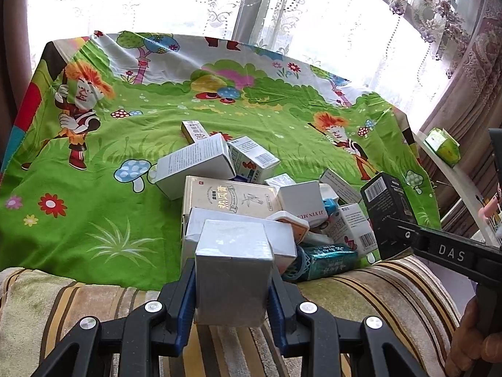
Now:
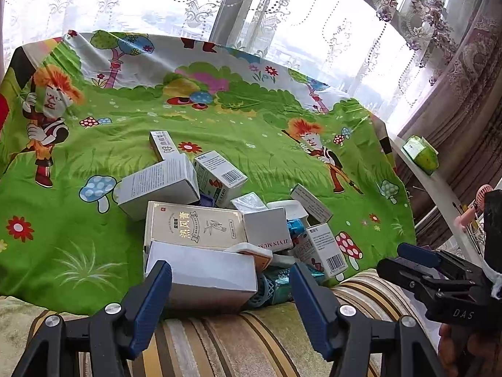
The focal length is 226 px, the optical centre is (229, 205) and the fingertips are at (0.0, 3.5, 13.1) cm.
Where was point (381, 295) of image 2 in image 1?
[415, 274]
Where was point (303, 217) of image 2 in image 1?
[334, 199]
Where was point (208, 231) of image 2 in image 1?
[246, 203]
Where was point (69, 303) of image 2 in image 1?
[101, 276]
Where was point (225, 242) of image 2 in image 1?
[263, 213]
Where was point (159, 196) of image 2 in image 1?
[196, 172]
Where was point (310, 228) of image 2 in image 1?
[341, 206]
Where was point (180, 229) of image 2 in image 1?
[218, 200]
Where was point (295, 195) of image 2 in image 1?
[325, 179]
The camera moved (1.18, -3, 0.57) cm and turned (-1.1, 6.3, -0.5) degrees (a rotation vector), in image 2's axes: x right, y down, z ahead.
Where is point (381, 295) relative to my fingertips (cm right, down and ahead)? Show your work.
Same point in image 1: (415, 274)
Lens distortion: too large to triangulate
Depth by eye ≈ 20.4 cm
Right of the camera ≈ 17.8 cm
Down from the camera ≈ 10.5 cm
From the fingertips = (right, down, depth) − fingertips = (17.8, 10.5, 20.4) − (0.0, 3.5, 13.1) = (17.8, 7.0, 7.3) cm
Between the fingers? no
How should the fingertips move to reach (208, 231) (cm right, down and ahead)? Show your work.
Same point in image 1: (246, 203)
Lens distortion: small
Without the rotation = (246, 203) rotated by (1.1, -6.3, 0.5) degrees = (221, 199)
Parallax in y = 199 − 231 = -32 px
Pixels from centre = 199 − 205 = -6 px
Depth = (focal length × move down − pixels from centre × move ahead) ÷ parallax = (226 × (-3) − (-6) × 0.57) ÷ (-32) = (-678 − (-3.42)) ÷ (-32) = -674.58 ÷ (-32) = 21.1 cm
Right of the camera = (x − centre x) × depth ÷ focal length = (208 − 229) × 21.1 ÷ 226 = -2.0 cm
Down from the camera = (y − centre y) × depth ÷ focal length = (231 − 205) × 21.1 ÷ 226 = 2.4 cm
From the fingertips = (right, down, depth) − fingertips = (-2.0, 2.4, 21.1) − (0.0, 3.5, 13.1) = (-2.0, -1.1, 8.0) cm
Between the fingers? no
